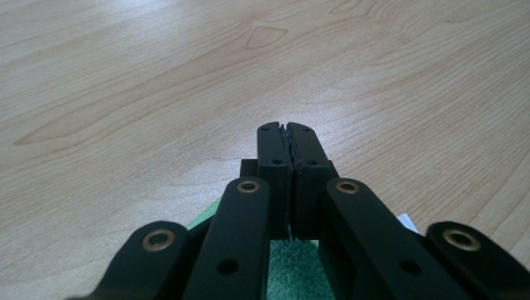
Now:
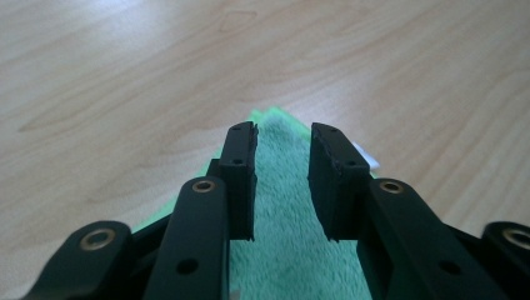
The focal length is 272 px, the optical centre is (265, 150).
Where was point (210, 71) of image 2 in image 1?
[232, 93]
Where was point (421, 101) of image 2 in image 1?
[460, 148]
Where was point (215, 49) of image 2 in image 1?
[239, 68]
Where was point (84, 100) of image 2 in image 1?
[90, 114]
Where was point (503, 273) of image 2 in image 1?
on the gripper
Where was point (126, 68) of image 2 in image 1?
[141, 81]
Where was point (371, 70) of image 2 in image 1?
[407, 107]
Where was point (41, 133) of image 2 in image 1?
[40, 148]
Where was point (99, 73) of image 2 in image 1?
[110, 84]
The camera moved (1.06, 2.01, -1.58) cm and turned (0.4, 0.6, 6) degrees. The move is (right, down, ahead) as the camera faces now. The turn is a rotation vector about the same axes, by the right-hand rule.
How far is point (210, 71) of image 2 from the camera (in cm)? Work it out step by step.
Match in image 1: (232, 93)
Lens distortion: small
Without the rotation = (232, 93) rotated by (-0.4, -0.6, -6) degrees = (223, 99)
Shift in y = 99 − 71 = 28 px
Pixels from centre = 99 − 150 = -51 px
Depth = (focal length × move down − pixels from centre × move ahead) ÷ shift = (272 × 2.01 − (-51) × (-1.58)) ÷ 28 = (546.72 − 80.58) ÷ 28 = 466.14 ÷ 28 = 16.6 cm
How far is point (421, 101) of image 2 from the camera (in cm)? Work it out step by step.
Match in image 1: (460, 148)
Lens distortion: small
Without the rotation = (460, 148) rotated by (-0.4, -0.6, -6) degrees = (455, 130)
Shift in x = 455 − 421 = 34 px
Pixels from centre = 455 − 265 = 190 px
Depth = (focal length × move right − pixels from centre × move ahead) ÷ shift = (272 × 1.06 − 190 × (-1.58)) ÷ 34 = (288.32 − (-300.2)) ÷ 34 = 588.52 ÷ 34 = 17.3 cm
